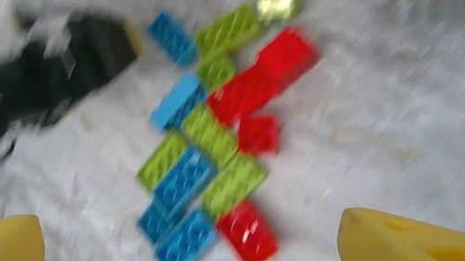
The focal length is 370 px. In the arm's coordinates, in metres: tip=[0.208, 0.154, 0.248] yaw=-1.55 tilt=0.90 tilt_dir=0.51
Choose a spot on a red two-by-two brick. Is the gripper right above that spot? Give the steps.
Red two-by-two brick: at (244, 227)
Where the gripper would land: (344, 214)
Offset right in the picture ≈ -0.075 m
Offset up in the picture ≈ -0.008 m
Picture right, in the arm's axes = (cos(yaw), sin(yaw)) = (cos(-1.55), sin(-1.55)) = (0.021, -1.000)
Picture up, in the arm's axes = (-sin(yaw), cos(yaw)) = (1.000, 0.021)
Move = offset right × picture right + offset up × picture up = -0.075 × (0.021, -1.000) + (-0.008) × (1.000, 0.021) = (-0.010, 0.075) m
Goal = tip + move = (0.208, 0.154) + (-0.010, 0.075) = (0.198, 0.229) m
Distance to move = √((-0.010)² + 0.075²) = 0.076 m
Lined up (within 0.02 m)? 0.076 ≥ 0.02, so no
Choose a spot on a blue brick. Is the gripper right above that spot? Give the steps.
Blue brick: at (194, 235)
Where the gripper would land: (344, 214)
Offset right in the picture ≈ -0.123 m
Offset up in the picture ≈ -0.015 m
Picture right, in the arm's axes = (cos(yaw), sin(yaw)) = (cos(-1.55), sin(-1.55)) = (0.021, -1.000)
Picture up, in the arm's axes = (-sin(yaw), cos(yaw)) = (1.000, 0.021)
Move = offset right × picture right + offset up × picture up = -0.123 × (0.021, -1.000) + (-0.015) × (1.000, 0.021) = (-0.018, 0.123) m
Goal = tip + move = (0.208, 0.154) + (-0.018, 0.123) = (0.190, 0.277) m
Distance to move = √((-0.018)² + 0.123²) = 0.124 m
Lined up (within 0.02 m)? 0.124 ≥ 0.02, so no
